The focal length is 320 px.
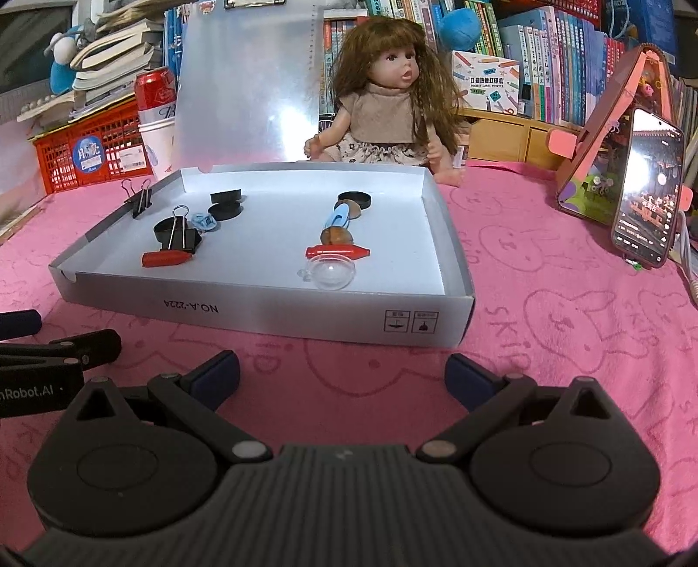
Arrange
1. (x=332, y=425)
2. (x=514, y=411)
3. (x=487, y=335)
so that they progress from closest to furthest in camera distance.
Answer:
(x=514, y=411)
(x=332, y=425)
(x=487, y=335)

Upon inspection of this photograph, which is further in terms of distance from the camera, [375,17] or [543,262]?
[375,17]

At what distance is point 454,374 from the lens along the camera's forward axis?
0.128 metres

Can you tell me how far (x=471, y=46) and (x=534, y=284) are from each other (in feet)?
1.363

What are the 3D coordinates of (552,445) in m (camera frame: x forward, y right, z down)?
(0.050, 0.042, 0.034)

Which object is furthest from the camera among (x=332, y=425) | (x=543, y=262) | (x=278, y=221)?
(x=278, y=221)

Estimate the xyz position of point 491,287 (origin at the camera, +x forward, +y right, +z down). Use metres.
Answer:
(0.217, 0.105, 0.007)

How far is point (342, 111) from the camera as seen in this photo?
41.4 centimetres

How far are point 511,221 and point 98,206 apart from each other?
21.68 inches

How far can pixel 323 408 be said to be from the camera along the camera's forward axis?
14.2 centimetres

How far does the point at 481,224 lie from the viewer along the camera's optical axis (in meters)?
0.298

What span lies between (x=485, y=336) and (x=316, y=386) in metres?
0.102

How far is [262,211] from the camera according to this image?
0.309 metres

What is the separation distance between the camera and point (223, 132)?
423 millimetres

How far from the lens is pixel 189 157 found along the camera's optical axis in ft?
1.390

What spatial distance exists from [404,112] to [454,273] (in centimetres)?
29.2

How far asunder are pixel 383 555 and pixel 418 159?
0.448m

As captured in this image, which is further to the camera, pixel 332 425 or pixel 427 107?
pixel 427 107

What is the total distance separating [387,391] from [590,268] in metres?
0.232

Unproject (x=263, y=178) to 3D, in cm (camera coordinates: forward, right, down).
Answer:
(35.3, -9.3, -11.3)

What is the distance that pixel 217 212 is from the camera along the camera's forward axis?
29.8 centimetres

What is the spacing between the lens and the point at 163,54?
0.393 metres

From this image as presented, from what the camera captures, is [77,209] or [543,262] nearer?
[543,262]
